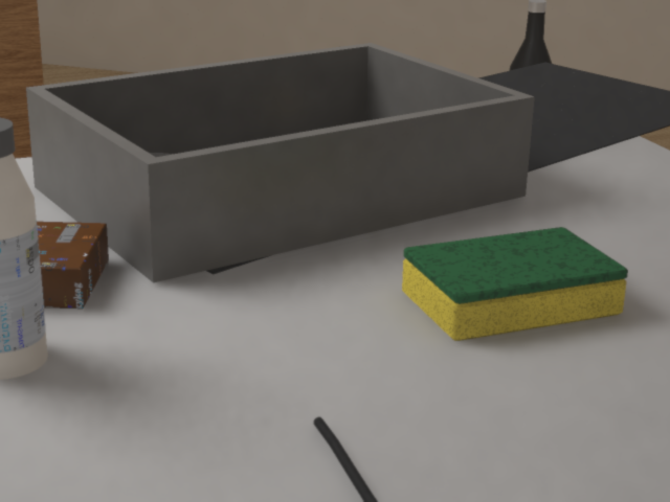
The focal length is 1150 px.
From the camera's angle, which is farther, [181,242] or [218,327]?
[181,242]

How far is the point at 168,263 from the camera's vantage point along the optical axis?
0.69m

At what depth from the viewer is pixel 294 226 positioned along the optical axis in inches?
29.08

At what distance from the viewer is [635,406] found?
1.877 ft

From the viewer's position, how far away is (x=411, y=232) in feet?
2.56

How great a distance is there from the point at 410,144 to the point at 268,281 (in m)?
0.14

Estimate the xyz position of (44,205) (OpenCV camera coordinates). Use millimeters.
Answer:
(-205, -32, 815)

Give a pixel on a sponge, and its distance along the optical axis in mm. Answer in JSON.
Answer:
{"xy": [512, 282], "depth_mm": 636}

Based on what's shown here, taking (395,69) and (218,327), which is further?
(395,69)

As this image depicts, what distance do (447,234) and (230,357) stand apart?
0.733 ft

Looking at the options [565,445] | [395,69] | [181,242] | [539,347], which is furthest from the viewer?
[395,69]

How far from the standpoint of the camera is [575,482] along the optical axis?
50.9 centimetres

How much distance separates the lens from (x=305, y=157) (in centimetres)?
72.5

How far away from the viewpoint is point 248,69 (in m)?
0.90

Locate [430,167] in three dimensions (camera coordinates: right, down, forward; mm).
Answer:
(65, -57, 787)

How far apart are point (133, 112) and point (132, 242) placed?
18.3 cm

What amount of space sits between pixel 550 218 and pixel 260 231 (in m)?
0.22

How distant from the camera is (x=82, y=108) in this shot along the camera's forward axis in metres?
0.83
